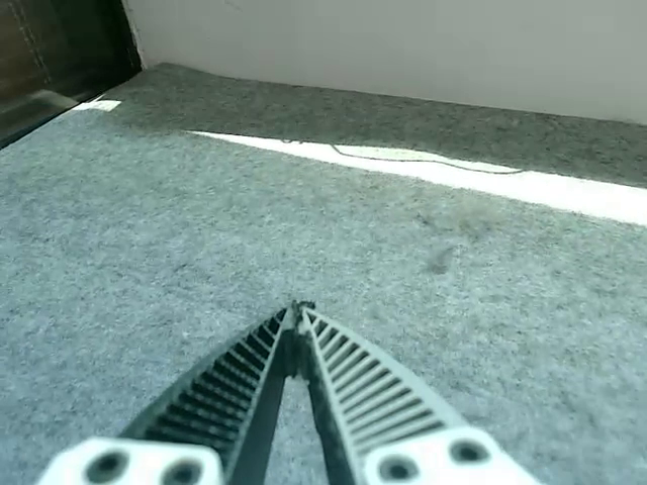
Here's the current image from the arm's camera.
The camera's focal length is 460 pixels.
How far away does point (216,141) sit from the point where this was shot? Approx. 42.0 centimetres.
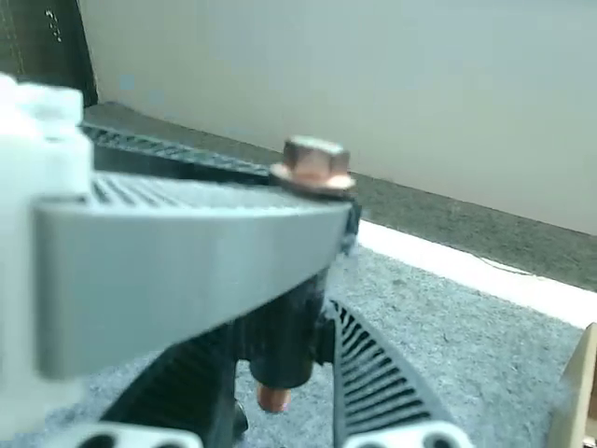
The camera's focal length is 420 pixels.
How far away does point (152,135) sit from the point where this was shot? Approx. 60.2 centimetres.
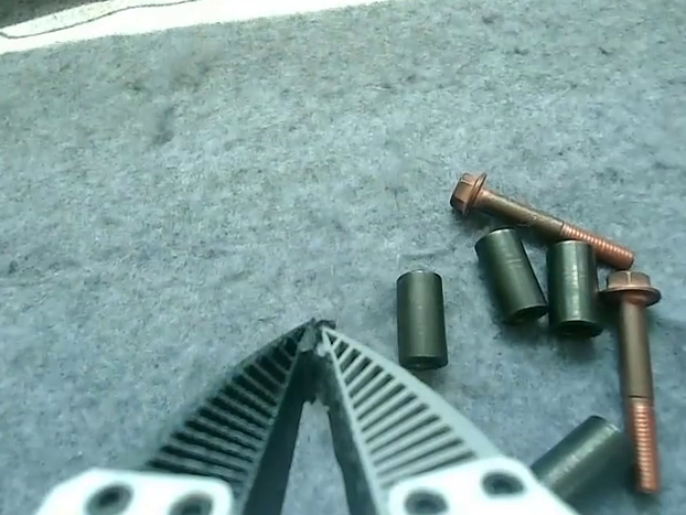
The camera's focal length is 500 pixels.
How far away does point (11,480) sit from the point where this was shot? Approx. 18.4 centimetres.
